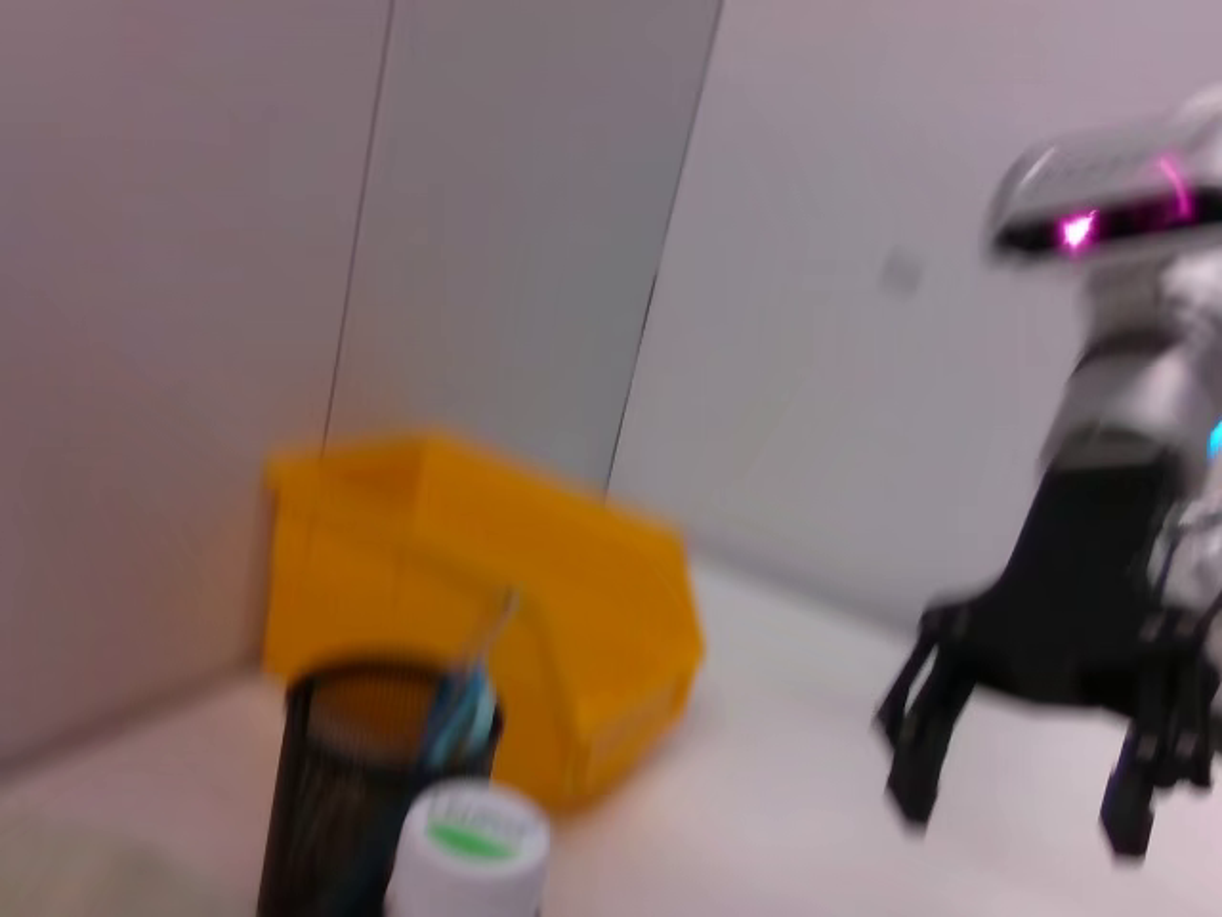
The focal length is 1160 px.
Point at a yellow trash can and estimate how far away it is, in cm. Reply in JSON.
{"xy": [405, 535], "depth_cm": 57.2}
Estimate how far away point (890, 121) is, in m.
0.91
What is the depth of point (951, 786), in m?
0.76
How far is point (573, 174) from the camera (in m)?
0.83
